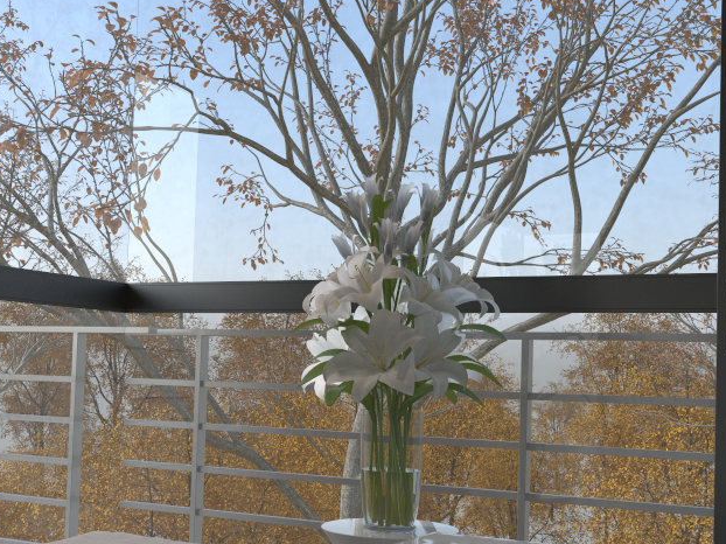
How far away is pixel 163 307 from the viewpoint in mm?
3180

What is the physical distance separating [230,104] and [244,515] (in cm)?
309

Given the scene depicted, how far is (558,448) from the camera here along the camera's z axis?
608cm

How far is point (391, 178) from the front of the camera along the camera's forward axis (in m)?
15.3

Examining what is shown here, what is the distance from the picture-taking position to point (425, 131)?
5.11 meters

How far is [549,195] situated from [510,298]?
215 centimetres

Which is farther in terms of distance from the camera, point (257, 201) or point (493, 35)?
point (257, 201)

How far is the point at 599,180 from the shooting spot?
457 centimetres

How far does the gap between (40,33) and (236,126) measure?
1127mm

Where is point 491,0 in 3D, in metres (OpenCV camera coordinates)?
(2.25, -4.72, 18.35)

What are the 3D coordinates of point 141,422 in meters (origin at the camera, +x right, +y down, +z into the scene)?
(-1.73, 1.17, 8.03)

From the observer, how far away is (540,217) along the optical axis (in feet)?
15.2

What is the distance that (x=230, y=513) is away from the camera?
7251mm

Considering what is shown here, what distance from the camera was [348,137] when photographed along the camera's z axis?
45.5ft

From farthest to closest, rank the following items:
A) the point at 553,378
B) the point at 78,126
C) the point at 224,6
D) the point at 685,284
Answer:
the point at 224,6
the point at 78,126
the point at 553,378
the point at 685,284

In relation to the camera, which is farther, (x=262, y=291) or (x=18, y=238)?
(x=18, y=238)

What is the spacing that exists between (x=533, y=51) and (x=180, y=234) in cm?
1662

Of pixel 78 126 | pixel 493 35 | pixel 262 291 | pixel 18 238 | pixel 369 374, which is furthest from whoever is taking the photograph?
pixel 18 238

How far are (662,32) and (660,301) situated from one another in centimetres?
244

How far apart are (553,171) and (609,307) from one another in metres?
2.13

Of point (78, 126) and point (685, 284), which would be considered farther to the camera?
point (78, 126)

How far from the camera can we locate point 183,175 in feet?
19.3

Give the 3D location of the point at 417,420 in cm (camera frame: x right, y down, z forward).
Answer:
(12, 33, 225)
